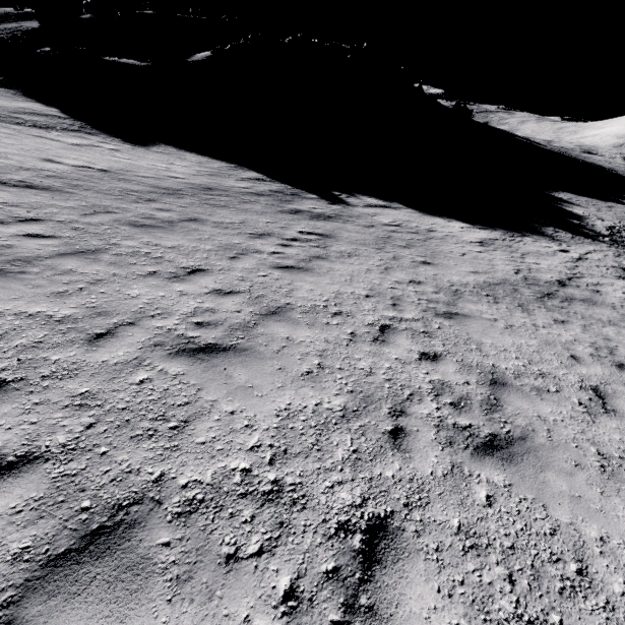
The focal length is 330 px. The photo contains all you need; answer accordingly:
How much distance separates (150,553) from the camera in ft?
7.96

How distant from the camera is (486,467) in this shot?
154 inches

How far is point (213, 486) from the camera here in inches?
117

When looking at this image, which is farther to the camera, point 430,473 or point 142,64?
point 142,64

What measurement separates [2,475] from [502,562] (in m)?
4.38

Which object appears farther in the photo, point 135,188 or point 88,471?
point 135,188

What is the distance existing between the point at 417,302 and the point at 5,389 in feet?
25.3

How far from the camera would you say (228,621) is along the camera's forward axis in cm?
219

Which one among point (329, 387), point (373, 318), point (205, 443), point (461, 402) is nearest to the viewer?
point (205, 443)

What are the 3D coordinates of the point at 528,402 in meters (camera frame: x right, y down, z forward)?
(3.55, 1.48, 5.37)

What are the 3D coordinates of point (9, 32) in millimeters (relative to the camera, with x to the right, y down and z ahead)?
(-37448, -34701, 39784)

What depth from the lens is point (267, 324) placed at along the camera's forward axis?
224 inches

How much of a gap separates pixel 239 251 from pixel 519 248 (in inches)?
561

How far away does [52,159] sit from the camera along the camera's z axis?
1301 cm

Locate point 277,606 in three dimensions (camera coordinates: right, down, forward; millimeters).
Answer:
(-248, 2093, 2324)

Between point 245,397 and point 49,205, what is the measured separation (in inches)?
331

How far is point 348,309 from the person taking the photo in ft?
22.9

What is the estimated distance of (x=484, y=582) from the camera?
2.77m

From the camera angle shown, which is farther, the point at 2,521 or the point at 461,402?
the point at 461,402

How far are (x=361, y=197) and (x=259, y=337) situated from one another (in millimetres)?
16744

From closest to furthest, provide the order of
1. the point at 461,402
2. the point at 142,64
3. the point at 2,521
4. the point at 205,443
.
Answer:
the point at 2,521 → the point at 205,443 → the point at 461,402 → the point at 142,64

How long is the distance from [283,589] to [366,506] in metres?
1.05

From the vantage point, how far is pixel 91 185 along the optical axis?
36.2 feet
